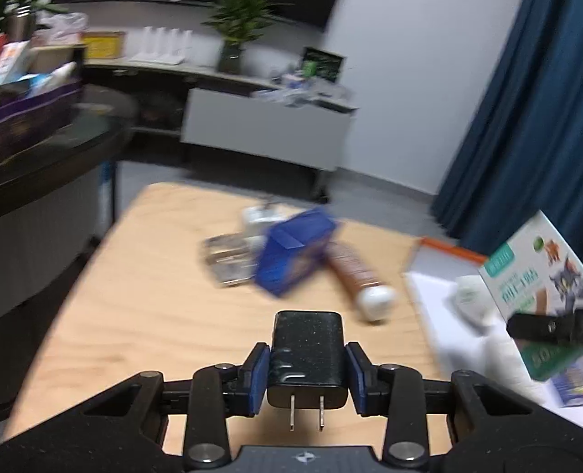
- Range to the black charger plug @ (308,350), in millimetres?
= 142
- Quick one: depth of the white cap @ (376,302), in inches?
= 11.4
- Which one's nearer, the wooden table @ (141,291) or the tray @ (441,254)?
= wooden table
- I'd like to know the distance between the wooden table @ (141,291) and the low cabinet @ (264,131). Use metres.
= 1.064
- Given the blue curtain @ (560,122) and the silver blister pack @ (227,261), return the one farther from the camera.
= blue curtain
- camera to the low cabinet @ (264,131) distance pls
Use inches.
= 48.5
